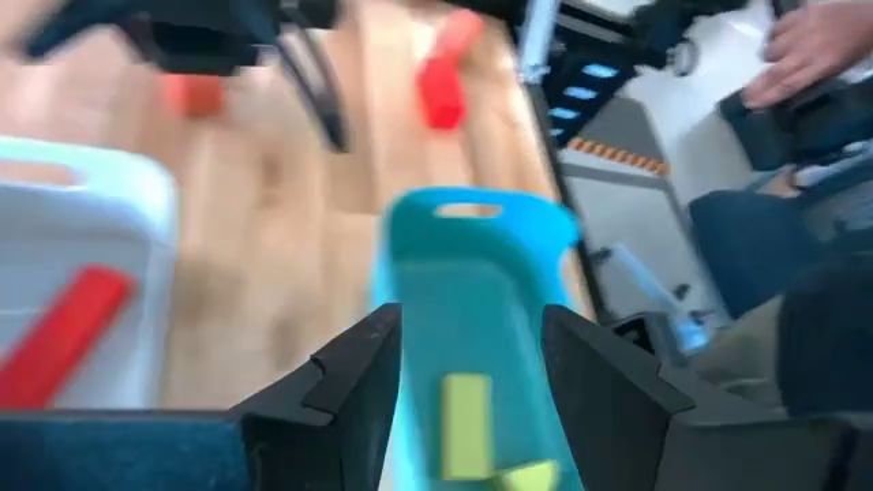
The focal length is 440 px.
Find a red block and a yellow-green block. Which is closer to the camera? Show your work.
Red block: pixel (44, 360), depth ≈ 20.7 cm
Yellow-green block: pixel (468, 461), depth ≈ 26.4 cm
Comparison: 20.7 < 26.4
Closer to the camera: red block
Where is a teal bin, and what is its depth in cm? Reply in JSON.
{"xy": [468, 268], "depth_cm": 34.6}
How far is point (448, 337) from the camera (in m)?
0.31
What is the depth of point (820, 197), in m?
1.28
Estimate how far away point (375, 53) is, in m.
0.42
